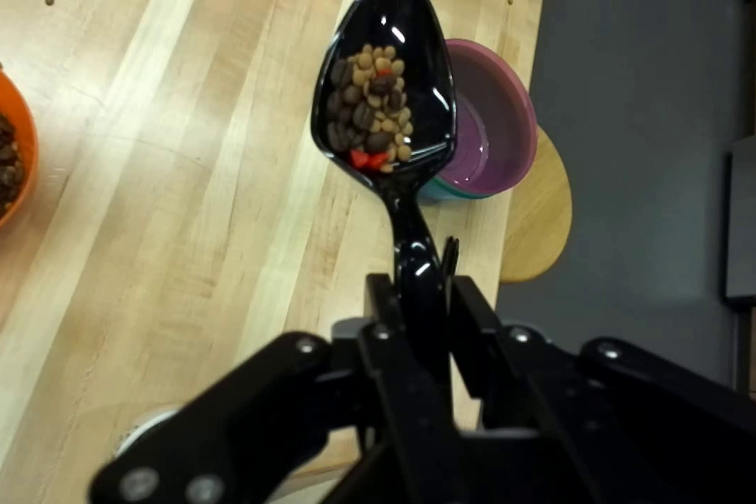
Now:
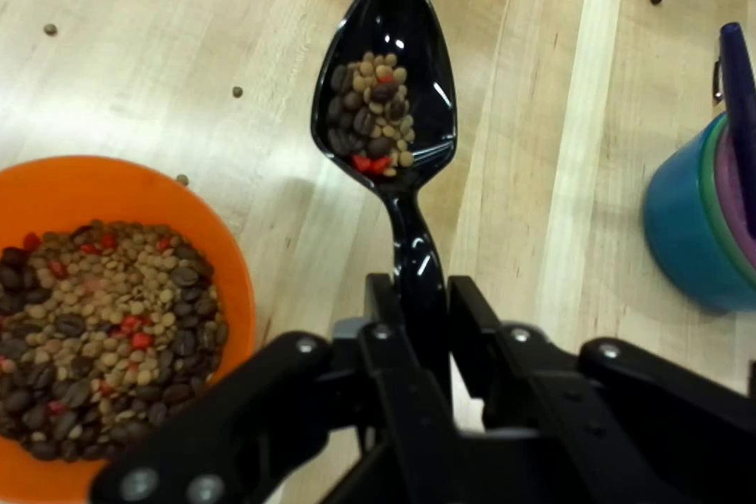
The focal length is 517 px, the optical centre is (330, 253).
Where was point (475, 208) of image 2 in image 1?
[248, 113]
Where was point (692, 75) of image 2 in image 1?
hidden
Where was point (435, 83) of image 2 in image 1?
moved
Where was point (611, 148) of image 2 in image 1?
hidden
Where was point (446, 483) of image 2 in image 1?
on the gripper
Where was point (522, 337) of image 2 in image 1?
on the gripper
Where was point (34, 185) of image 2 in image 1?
out of view
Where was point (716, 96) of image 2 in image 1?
hidden
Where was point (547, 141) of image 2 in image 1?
[313, 69]
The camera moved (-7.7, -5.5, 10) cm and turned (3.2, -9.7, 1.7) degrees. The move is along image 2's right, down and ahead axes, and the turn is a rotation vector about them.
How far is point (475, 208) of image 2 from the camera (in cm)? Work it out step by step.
Match in image 1: (248, 113)
Lens distortion: small
With the camera's turn undone = (248, 113) rotated by (-3.2, 9.7, -1.7) degrees = (333, 146)
Disparity in x = 333 - 475 = -142 px
Pixels from centre = 333 - 330 = 3 px
Depth = (focal length * move right - pixels from centre * move ahead) / disparity = (517 * (-7.7) - 3 * 10) / (-142) = (-3980.9 - 30) / (-142) = -4010.9 / (-142) = 28.2 cm
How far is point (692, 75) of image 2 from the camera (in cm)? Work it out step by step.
Match in image 1: hidden, so can't triangulate
Depth ≈ 35.0 cm
